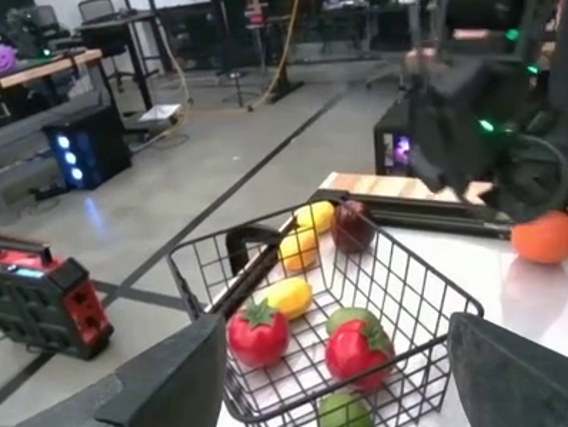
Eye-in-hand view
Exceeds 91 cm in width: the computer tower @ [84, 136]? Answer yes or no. no
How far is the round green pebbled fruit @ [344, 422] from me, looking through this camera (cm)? 39.8 cm, roughly.
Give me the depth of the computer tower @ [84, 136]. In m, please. Around 3.296 m.
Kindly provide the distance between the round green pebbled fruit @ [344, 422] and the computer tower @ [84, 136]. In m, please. approx 3.433 m
